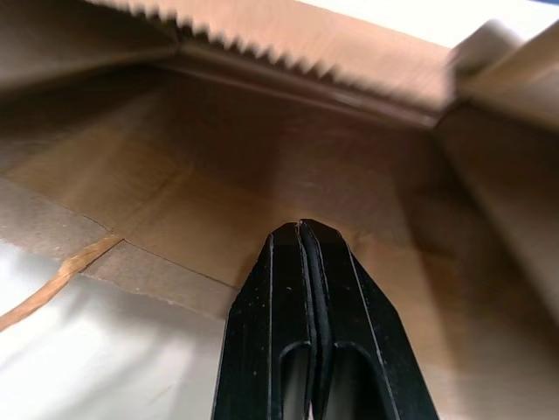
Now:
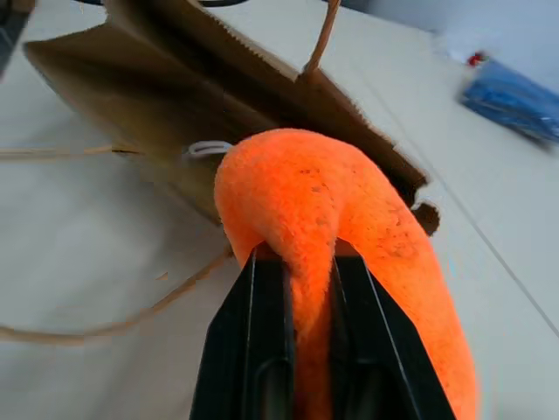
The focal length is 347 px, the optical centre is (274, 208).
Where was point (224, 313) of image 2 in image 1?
on the gripper
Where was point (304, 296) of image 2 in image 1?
moved
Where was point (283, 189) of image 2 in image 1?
moved
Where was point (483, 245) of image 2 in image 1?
out of view
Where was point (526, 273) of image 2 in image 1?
out of view
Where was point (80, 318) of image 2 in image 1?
out of view
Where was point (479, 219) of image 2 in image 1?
out of view
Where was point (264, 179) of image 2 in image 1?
moved
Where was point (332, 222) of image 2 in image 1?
moved
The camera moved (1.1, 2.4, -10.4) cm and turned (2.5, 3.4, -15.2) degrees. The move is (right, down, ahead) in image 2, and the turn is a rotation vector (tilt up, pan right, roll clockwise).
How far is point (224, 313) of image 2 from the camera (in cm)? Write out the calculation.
Match in image 1: it moves with the camera, so can't triangulate
Depth ≈ 6.4 cm
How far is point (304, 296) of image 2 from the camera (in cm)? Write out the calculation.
Match in image 1: it moved, so can't triangulate
Depth ≈ 7.0 cm
